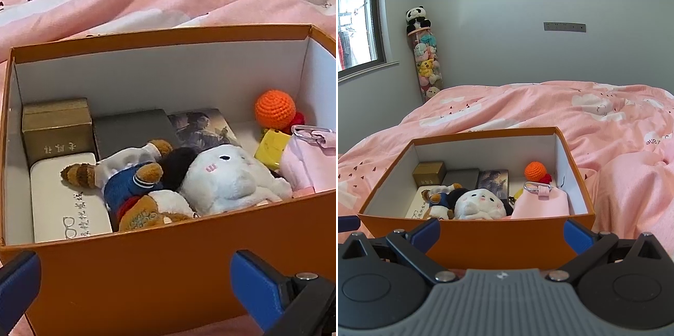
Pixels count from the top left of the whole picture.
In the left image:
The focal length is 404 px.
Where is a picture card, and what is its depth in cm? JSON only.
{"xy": [202, 127], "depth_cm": 37.8}
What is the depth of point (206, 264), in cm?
20.3
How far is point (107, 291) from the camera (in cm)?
19.9
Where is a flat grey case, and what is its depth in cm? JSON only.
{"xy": [134, 130], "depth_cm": 36.0}
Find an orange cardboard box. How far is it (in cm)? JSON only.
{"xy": [188, 282], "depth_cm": 21.0}
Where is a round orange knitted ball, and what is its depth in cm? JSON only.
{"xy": [275, 108], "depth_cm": 37.3}
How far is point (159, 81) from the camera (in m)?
0.371
